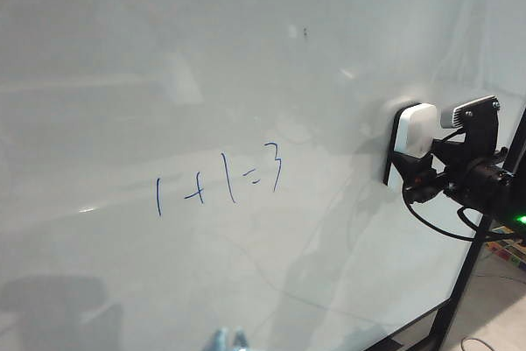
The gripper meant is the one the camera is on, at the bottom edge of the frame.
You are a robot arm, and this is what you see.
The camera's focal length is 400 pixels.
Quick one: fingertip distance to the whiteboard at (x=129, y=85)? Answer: approx 27.3 cm
